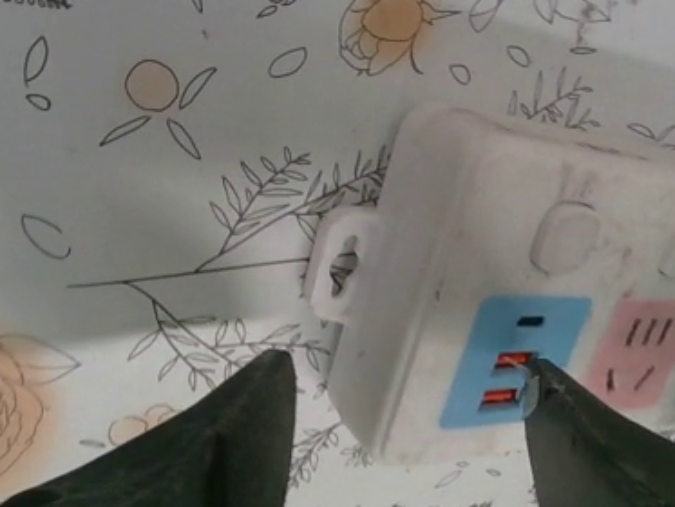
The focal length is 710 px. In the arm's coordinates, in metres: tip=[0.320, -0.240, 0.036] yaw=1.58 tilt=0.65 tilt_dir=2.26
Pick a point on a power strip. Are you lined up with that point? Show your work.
Power strip: at (556, 241)
Where the gripper would land if lowered straight down: (408, 367)
Error right in the picture ~ 0.033 m
Error up in the picture ~ 0.024 m
Picture right, in the arm's axes = (cos(yaw), sin(yaw)) = (cos(1.58), sin(1.58)) = (-0.009, 1.000)
Picture up, in the arm's axes = (-sin(yaw), cos(yaw)) = (-1.000, -0.009)
Move = error right * picture right + error up * picture up = 0.033 * (-0.009, 1.000) + 0.024 * (-1.000, -0.009) = (-0.024, 0.033) m
New position = tip + move = (0.320, -0.240) + (-0.024, 0.033) = (0.296, -0.207) m
Length of the move = sqrt((-0.024)**2 + 0.033**2) = 0.041 m
Lined up (within 0.02 m)? 0.041 >= 0.02, so no
